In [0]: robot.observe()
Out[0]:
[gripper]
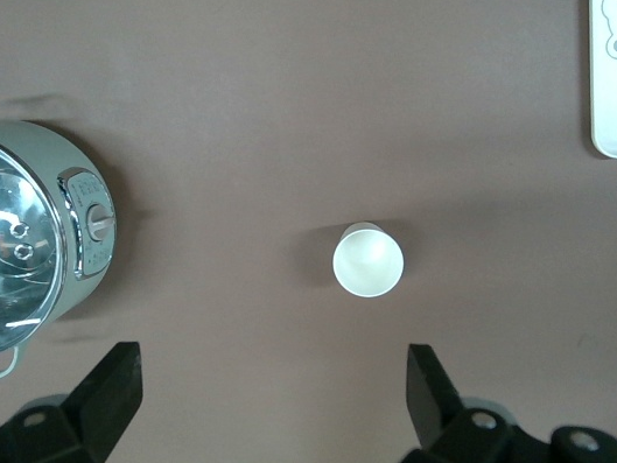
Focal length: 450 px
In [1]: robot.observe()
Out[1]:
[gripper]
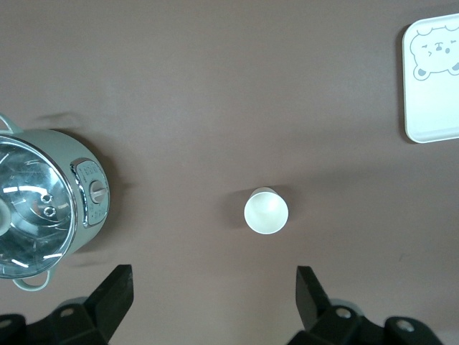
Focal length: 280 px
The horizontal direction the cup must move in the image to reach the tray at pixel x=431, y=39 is right.
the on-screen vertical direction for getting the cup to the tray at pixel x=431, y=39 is up
